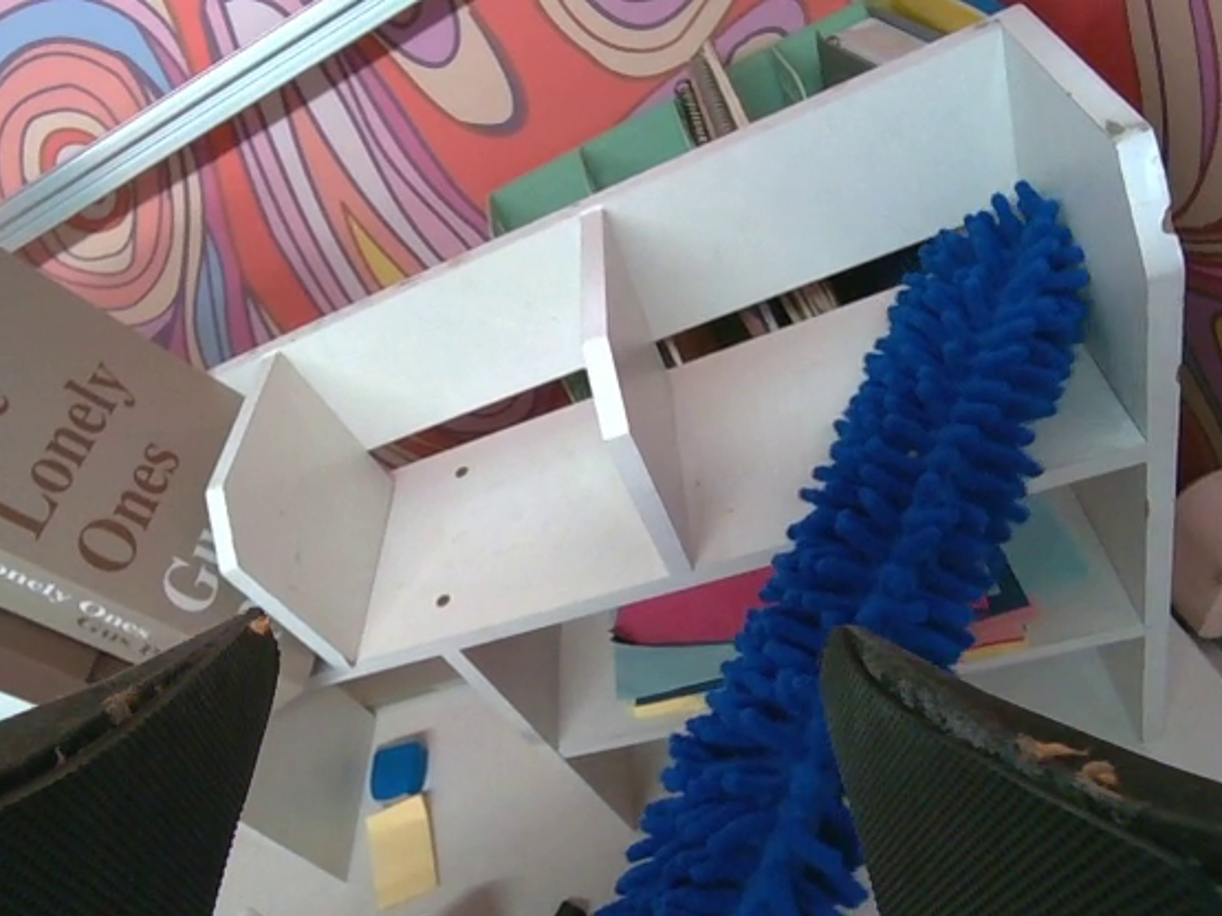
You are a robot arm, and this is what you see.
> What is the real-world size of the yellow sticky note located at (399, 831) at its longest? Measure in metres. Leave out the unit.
0.072
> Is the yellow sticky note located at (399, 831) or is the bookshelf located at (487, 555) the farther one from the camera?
yellow sticky note
